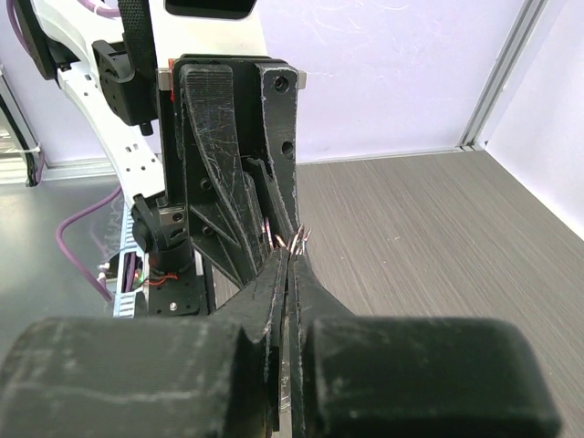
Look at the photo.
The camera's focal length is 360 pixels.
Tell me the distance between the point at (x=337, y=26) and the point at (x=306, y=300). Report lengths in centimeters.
69.6
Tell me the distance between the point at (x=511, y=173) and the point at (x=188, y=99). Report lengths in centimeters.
90.3
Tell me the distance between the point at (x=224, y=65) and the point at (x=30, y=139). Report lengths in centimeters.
68.7
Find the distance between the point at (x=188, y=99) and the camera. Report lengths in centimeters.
15.7
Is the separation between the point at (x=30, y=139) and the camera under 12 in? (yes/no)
no
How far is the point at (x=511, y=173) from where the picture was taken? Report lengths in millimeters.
854
